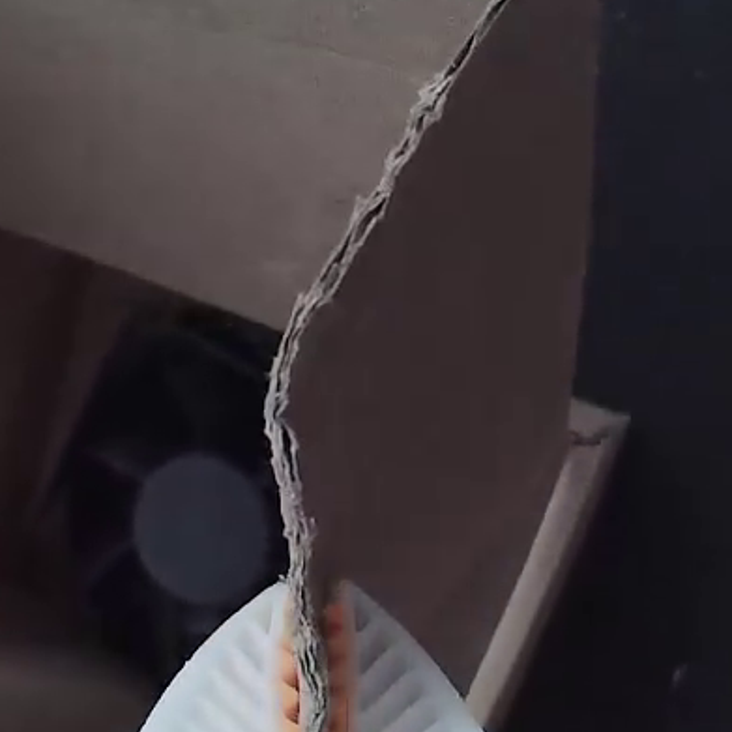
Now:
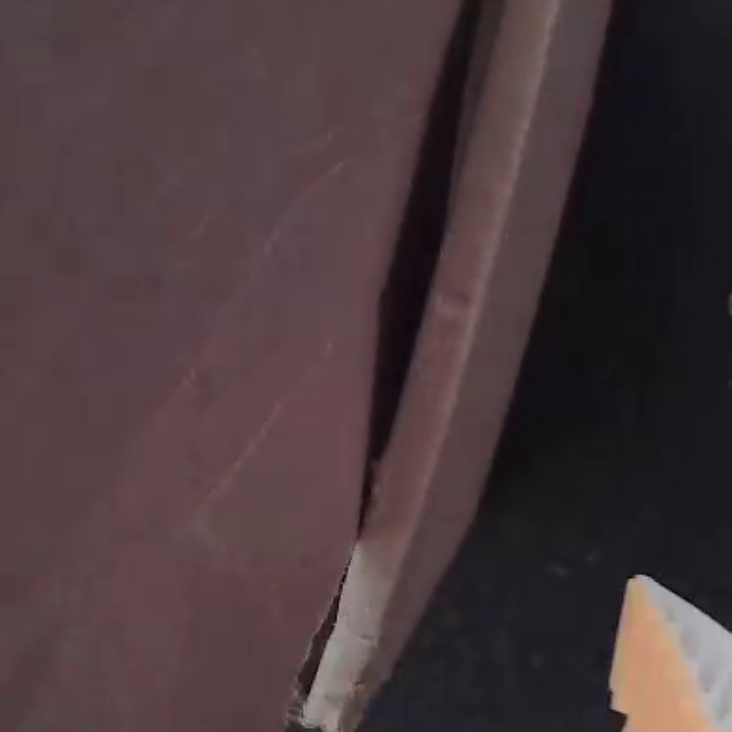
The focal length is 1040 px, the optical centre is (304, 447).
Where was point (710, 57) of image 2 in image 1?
[674, 505]
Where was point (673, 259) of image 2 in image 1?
[635, 651]
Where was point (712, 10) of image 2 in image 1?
[679, 468]
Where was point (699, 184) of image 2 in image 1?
[657, 599]
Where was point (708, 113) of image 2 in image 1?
[668, 548]
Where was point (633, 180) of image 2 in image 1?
[611, 598]
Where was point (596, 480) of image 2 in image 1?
out of view
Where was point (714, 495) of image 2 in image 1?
out of view
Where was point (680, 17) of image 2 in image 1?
[654, 476]
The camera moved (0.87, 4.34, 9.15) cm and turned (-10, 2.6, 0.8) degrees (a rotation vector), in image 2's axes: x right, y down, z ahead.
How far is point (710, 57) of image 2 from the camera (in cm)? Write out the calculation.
Match in image 1: (674, 505)
Lens distortion: too large to triangulate
Depth by eye ≈ 16.9 cm
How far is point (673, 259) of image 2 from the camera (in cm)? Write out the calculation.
Match in image 1: (635, 651)
Lens distortion: too large to triangulate
Depth by eye ≈ 18.1 cm
